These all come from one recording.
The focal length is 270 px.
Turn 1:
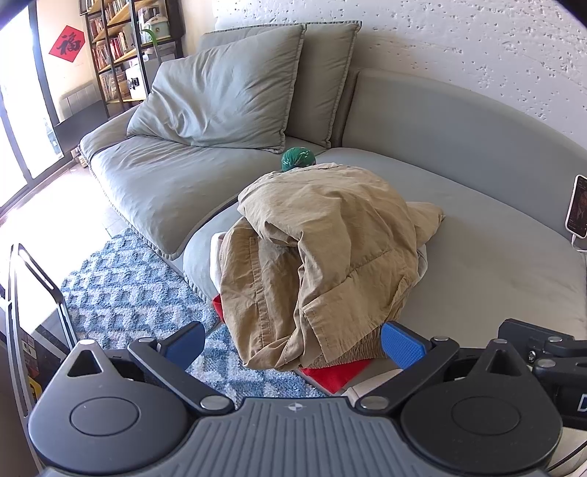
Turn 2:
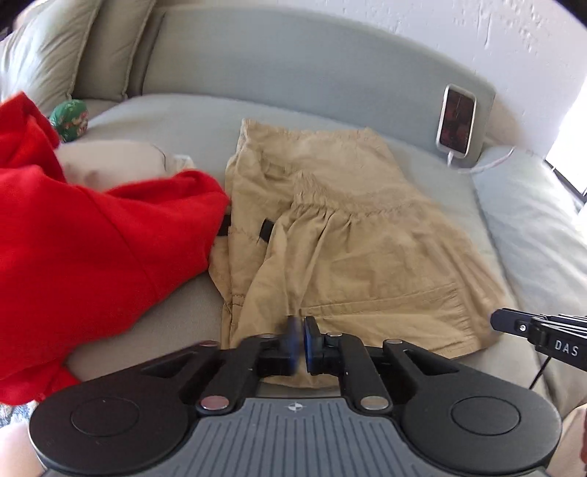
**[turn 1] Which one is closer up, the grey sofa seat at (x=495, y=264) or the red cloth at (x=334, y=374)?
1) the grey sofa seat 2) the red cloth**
2

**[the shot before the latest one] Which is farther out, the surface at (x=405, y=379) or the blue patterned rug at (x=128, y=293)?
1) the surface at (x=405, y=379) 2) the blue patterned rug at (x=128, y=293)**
2

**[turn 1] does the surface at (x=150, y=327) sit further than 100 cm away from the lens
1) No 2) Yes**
1

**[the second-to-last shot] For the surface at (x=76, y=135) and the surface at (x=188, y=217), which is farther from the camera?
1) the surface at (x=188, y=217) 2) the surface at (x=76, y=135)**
2

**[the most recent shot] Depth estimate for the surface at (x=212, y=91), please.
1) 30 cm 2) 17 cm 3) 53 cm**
3

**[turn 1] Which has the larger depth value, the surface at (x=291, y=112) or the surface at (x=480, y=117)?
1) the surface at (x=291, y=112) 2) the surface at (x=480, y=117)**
1

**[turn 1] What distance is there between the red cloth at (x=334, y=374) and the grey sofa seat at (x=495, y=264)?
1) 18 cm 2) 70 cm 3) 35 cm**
3

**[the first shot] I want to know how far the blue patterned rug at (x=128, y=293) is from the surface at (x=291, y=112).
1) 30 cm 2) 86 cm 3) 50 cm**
2

